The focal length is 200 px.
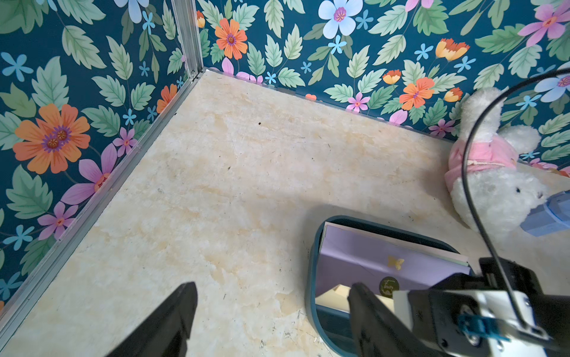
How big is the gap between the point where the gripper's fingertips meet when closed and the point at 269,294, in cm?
23.0

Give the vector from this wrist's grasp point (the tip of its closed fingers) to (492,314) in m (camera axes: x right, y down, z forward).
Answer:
(0.152, 0.038, 0.044)

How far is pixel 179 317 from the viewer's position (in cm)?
8.2

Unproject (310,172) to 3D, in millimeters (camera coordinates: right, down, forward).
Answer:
(73, -13, 426)

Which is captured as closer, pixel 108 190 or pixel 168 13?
pixel 108 190

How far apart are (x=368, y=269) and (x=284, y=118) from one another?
1.204ft

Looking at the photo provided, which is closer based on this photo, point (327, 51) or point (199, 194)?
point (199, 194)

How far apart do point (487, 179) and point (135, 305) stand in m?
0.594

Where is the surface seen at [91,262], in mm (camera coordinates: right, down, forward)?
(-269, 113, 289)

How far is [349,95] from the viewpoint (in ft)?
1.768

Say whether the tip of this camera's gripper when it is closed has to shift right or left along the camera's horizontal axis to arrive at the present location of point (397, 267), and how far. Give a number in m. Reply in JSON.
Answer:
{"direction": "right", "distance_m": 0.171}

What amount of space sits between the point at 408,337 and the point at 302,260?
0.275 metres

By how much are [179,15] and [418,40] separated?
0.540 metres

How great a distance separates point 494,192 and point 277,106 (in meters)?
0.469

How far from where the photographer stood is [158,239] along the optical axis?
31.7cm

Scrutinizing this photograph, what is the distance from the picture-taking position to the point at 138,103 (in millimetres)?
425

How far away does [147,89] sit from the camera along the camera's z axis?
0.444 m

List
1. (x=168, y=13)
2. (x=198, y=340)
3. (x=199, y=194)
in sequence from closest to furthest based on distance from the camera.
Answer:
(x=198, y=340)
(x=199, y=194)
(x=168, y=13)

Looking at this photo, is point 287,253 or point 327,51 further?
point 327,51

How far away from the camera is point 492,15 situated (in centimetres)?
37.3

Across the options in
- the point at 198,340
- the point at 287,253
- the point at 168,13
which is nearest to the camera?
the point at 198,340

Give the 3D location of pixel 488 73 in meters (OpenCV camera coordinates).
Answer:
(0.470, -0.220, 0.440)

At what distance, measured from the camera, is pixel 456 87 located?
18.62 inches

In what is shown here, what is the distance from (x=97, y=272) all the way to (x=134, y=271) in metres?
0.050

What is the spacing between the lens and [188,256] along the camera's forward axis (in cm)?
30.9

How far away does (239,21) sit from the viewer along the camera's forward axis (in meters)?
0.468

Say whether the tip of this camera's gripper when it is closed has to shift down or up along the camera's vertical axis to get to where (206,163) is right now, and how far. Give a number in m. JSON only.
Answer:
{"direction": "up", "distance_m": 0.080}
